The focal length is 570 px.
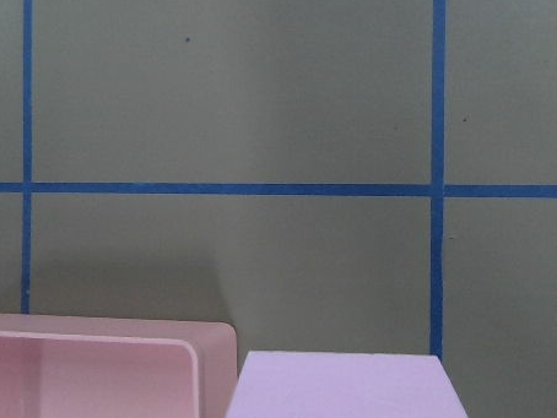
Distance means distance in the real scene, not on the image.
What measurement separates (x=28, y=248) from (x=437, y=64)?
42.3 centimetres

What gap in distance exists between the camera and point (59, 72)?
0.56 m

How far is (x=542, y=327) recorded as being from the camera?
43.1 centimetres

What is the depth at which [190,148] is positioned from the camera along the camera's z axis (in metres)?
0.52

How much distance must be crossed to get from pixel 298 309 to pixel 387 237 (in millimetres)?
98

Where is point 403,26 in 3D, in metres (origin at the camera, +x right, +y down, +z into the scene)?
(0.102, -0.150, 0.457)

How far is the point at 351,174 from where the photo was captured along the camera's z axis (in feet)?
1.55

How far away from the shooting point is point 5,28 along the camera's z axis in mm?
572

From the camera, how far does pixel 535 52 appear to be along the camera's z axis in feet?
1.40

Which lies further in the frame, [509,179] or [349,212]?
[349,212]

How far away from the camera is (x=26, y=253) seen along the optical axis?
570 millimetres

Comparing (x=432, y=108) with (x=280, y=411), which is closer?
(x=280, y=411)

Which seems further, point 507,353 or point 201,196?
point 201,196

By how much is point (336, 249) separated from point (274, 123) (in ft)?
0.40

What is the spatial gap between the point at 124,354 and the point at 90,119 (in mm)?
225

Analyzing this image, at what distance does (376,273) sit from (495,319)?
98 millimetres

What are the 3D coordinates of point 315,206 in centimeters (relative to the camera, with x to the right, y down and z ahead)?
(3.2, -0.2, 48.2)

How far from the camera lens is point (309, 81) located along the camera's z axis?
482 mm

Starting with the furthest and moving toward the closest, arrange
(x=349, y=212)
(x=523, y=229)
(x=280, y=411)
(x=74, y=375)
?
(x=74, y=375) > (x=349, y=212) > (x=523, y=229) > (x=280, y=411)

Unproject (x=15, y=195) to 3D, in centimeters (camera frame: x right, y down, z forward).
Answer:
(-26.2, -1.4, 57.2)

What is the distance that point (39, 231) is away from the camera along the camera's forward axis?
565 mm

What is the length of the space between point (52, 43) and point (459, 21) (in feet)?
1.26

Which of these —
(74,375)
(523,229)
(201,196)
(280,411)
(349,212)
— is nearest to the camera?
(280,411)
